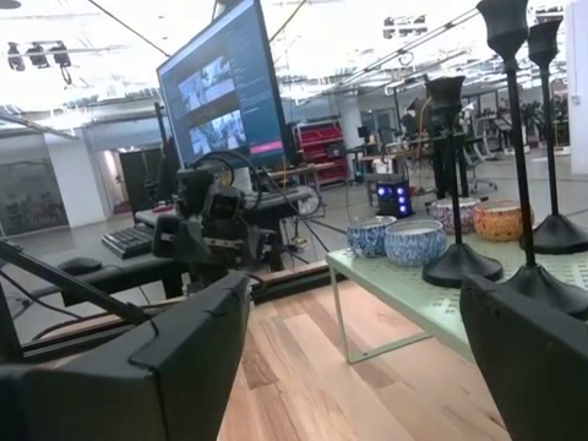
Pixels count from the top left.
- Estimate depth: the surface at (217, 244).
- ~61.9 centimeters
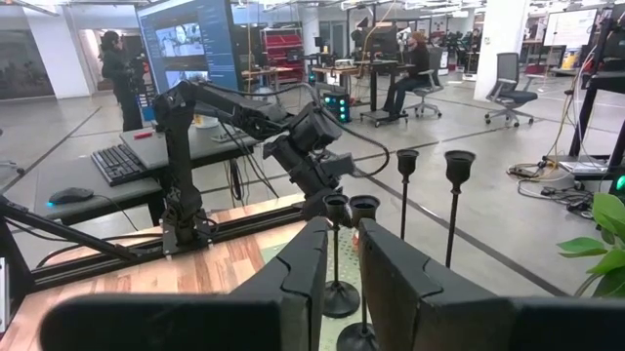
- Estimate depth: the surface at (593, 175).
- ~285.9 centimeters
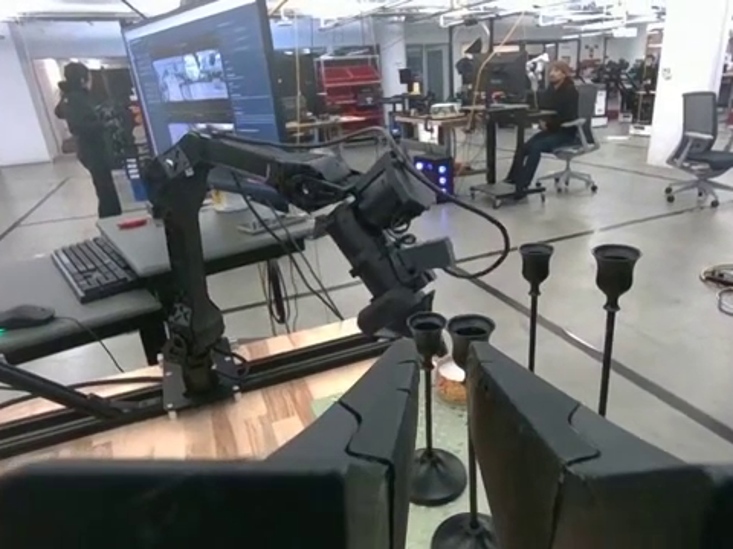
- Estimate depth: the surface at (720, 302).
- ~287.0 centimeters
